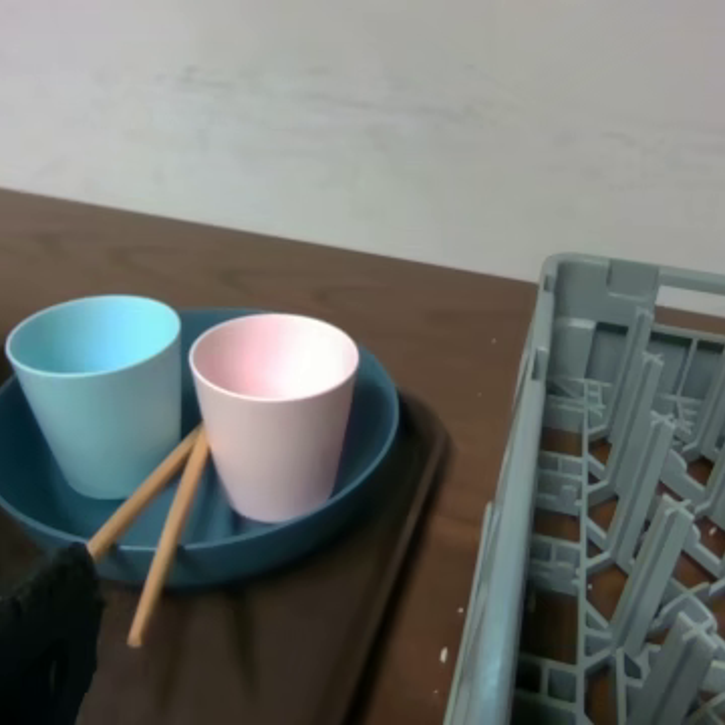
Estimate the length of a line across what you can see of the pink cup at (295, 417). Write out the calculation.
True size ≈ 6.1 cm
Edges: (204, 417), (347, 417)
Size in pixels = 347 - 204 = 143 px
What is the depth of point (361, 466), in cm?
33.8
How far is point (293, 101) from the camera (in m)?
0.59
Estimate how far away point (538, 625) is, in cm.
27.5
